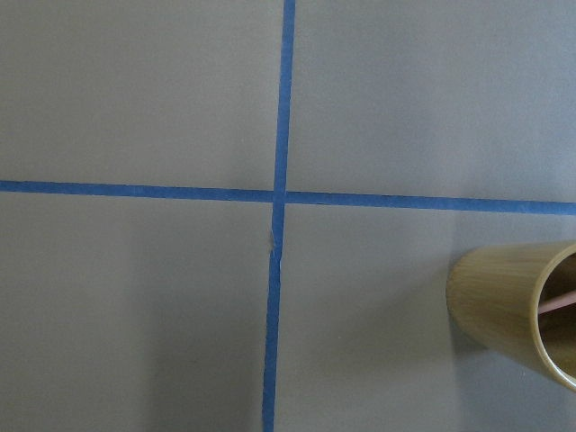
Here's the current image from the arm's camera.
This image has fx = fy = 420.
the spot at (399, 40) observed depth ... 35.6 cm
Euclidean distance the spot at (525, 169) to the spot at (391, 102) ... 12.3 cm
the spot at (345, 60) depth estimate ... 35.6 cm
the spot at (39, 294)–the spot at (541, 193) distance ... 42.7 cm
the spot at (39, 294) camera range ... 34.9 cm
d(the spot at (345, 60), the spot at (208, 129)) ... 13.1 cm
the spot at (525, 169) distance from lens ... 34.4 cm
